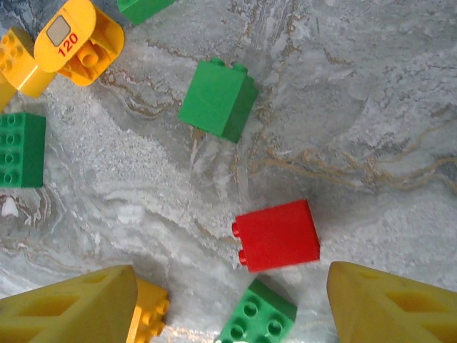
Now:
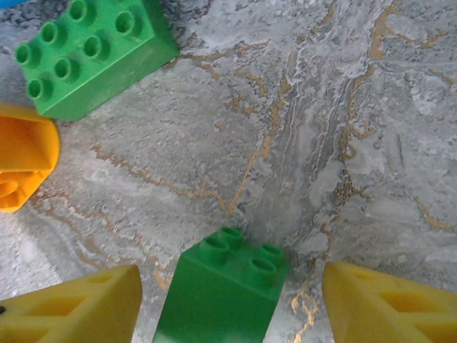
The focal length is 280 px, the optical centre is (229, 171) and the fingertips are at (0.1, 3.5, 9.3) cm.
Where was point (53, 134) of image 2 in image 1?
[121, 32]
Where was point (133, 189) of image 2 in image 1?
[169, 62]
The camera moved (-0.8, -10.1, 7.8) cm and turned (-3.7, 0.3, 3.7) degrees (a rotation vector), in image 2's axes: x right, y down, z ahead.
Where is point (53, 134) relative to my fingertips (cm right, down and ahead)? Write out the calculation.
Match in image 1: (121, 32)
Lens distortion: small
Without the rotation = (121, 32) rotated by (3.7, -0.3, -3.7) degrees = (106, 16)
Shift in y = 16 − 134 = -118 px
Pixels from centre = 16 − 171 = -155 px
Depth = (focal length × move down − pixels from centre × move ahead) / shift = (280 × (-10.1) − (-155) × 7.8) / (-118) = (-2828 − (-1209)) / (-118) = -1619 / (-118) = 13.7 cm
Right of the camera = (x − centre x) × depth / focal length = (53 − 229) × 13.7 / 280 = -8.6 cm
Down from the camera = (y − centre y) × depth / focal length = (134 − 171) × 13.7 / 280 = -1.8 cm
From the fingertips = (right, down, depth) − fingertips = (-8.6, -1.8, 13.7) − (0.1, 3.5, 9.3) = (-8.7, -5.3, 4.4) cm
If I closed now, would that point be between the fingertips? no
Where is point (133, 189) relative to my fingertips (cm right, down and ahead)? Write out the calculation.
Match in image 1: (169, 62)
Lens distortion: small
Without the rotation = (169, 62) rotated by (3.7, -0.3, -3.7) degrees = (158, 45)
Shift in y = 45 − 189 = -144 px
Pixels from centre = 45 − 171 = -126 px
Depth = (focal length × move down − pixels from centre × move ahead) / shift = (280 × (-10.1) − (-126) × 7.8) / (-144) = (-2828 − (-982.8)) / (-144) = -1845.2 / (-144) = 12.8 cm
Right of the camera = (x − centre x) × depth / focal length = (133 − 229) × 12.8 / 280 = -4.4 cm
Down from the camera = (y − centre y) × depth / focal length = (189 − 171) × 12.8 / 280 = 0.8 cm
From the fingertips = (right, down, depth) − fingertips = (-4.4, 0.8, 12.8) − (0.1, 3.5, 9.3) = (-4.5, -2.7, 3.5) cm
If I closed now, would that point be between the fingertips? no
